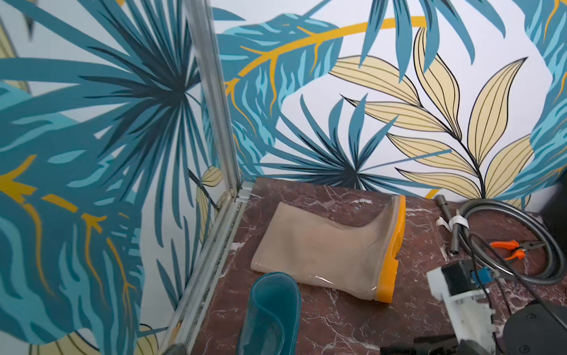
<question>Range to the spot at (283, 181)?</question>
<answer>Approx. 724 millimetres.</answer>
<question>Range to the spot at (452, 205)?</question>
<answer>Approx. 646 millimetres.</answer>
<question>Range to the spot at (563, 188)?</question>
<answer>Approx. 547 millimetres.</answer>
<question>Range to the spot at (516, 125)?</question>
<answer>Approx. 518 millimetres.</answer>
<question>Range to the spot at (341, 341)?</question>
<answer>Approx. 439 millimetres.</answer>
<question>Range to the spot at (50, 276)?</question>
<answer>Approx. 296 millimetres.</answer>
